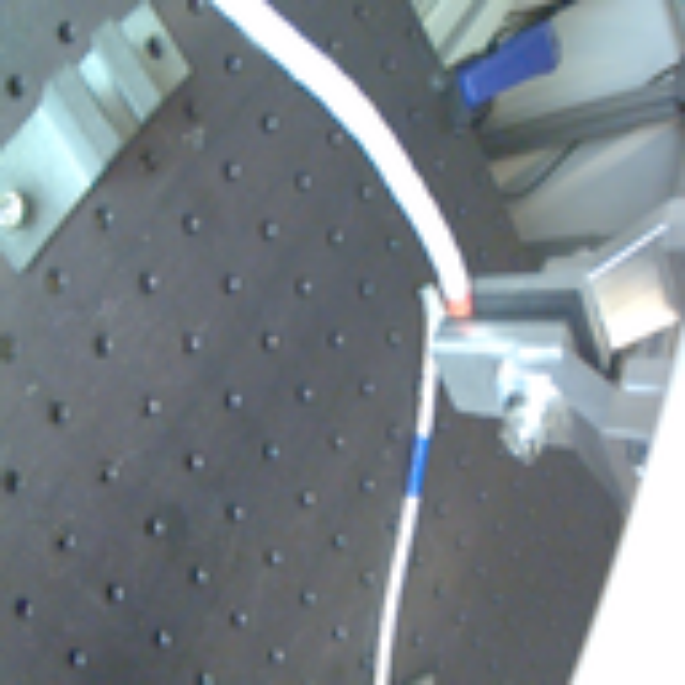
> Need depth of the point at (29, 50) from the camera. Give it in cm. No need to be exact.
18 cm
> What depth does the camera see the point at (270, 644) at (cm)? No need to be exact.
25 cm
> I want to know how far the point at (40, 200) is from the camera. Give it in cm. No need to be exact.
18 cm
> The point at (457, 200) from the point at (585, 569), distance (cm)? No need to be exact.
27 cm
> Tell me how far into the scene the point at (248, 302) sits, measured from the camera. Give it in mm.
238 mm
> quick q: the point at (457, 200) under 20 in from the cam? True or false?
true
